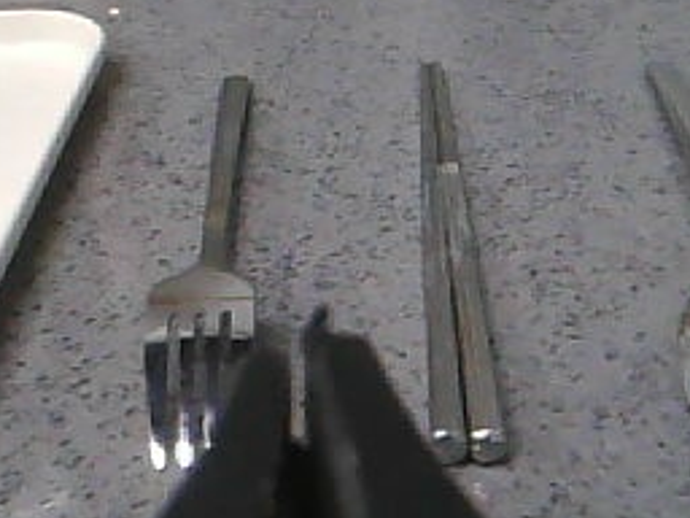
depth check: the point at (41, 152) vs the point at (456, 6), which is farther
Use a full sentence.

Of the point at (41, 152) and the point at (456, 6), the one sitting further away is the point at (456, 6).

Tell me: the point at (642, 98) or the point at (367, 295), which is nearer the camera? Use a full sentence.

Comparing the point at (642, 98) with the point at (367, 295), the nearer to the camera is the point at (367, 295).

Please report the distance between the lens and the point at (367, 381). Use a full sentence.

In camera coordinates, the point at (367, 381) has a depth of 4.2 inches.

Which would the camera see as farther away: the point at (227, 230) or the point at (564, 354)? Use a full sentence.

As for the point at (227, 230) and the point at (564, 354), the farther away is the point at (227, 230).

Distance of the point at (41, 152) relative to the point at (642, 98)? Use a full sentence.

A string stretched from the point at (642, 98) to the point at (41, 152) would measure 6.9 inches.

